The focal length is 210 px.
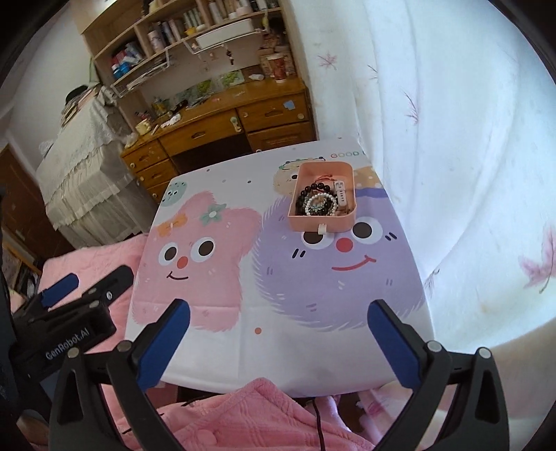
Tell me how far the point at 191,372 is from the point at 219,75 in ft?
5.322

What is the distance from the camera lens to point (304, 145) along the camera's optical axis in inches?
24.37

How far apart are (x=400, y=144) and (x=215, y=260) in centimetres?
43.2

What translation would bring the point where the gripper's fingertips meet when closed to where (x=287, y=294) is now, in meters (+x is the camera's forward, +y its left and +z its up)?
(0.244, -0.015, -0.063)

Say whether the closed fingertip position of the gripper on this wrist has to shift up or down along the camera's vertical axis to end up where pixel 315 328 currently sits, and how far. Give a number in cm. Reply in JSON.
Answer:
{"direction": "down", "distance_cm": 11.1}

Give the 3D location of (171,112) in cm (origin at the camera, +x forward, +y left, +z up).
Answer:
(109.3, 71.4, 84.4)

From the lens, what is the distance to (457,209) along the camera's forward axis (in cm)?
18.6

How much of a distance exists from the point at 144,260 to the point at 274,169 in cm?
45.8

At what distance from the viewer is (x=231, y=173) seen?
0.623m

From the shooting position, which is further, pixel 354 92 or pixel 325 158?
pixel 325 158

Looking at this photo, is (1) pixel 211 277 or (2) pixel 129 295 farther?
(2) pixel 129 295

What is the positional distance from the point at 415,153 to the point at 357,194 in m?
0.217

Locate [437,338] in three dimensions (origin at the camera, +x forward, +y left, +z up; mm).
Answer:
(253, -266, -166)

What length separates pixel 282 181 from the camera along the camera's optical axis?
54.3cm

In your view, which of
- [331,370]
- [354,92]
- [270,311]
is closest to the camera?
[331,370]

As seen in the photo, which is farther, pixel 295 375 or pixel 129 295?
pixel 129 295

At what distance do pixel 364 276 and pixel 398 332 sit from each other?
29.9 cm

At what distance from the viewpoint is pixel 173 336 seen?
3.49 inches

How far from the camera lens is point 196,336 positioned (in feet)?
1.192

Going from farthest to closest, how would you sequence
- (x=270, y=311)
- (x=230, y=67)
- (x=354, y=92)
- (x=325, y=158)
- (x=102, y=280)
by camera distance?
(x=230, y=67), (x=325, y=158), (x=354, y=92), (x=270, y=311), (x=102, y=280)

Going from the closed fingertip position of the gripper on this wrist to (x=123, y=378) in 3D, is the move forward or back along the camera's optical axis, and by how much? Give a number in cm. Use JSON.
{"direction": "back", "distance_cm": 8.3}

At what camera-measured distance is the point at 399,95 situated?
221 millimetres

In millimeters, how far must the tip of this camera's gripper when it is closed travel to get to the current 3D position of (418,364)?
90

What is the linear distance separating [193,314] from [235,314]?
0.317ft

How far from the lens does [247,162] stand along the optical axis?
639 millimetres

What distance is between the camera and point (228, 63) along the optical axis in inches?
40.87

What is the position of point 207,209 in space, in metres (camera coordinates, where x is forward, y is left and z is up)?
(0.556, 0.196, 0.082)
